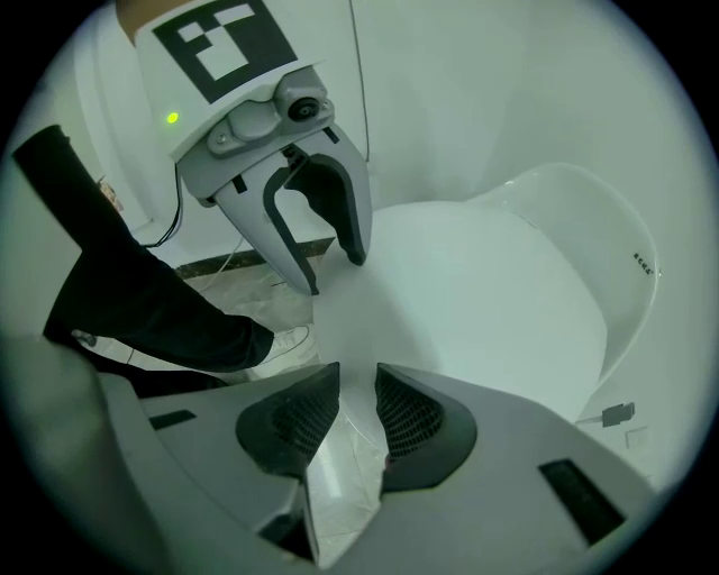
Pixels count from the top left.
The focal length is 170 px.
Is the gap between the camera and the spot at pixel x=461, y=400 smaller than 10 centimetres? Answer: Yes
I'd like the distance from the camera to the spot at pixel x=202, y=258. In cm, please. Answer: 54.1
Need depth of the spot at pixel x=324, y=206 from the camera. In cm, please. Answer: 14.0
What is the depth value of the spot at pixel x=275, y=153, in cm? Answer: 8.5
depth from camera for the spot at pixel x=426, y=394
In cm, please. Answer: 6.2
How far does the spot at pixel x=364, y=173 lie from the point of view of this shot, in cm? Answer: 12.1
